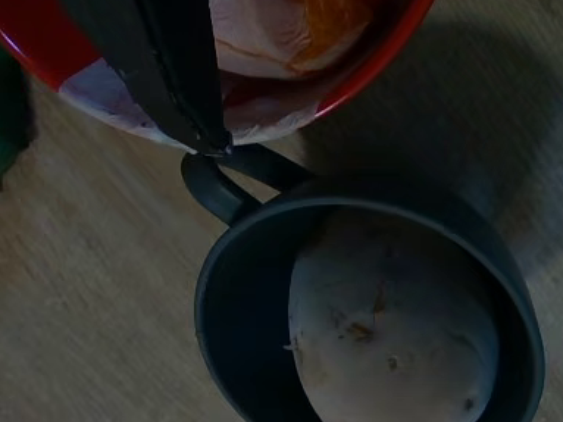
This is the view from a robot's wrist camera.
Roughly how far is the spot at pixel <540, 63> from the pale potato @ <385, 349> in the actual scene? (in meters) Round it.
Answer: My estimate is 0.10 meters.
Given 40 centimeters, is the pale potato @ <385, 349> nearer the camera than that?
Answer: Yes.
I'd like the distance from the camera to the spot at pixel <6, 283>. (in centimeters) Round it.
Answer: It's about 31 centimeters away.
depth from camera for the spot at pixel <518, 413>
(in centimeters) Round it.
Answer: Roughly 17 centimeters.
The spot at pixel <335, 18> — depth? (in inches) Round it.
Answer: Its depth is about 6 inches.
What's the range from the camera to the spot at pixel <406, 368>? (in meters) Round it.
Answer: About 0.17 meters from the camera.
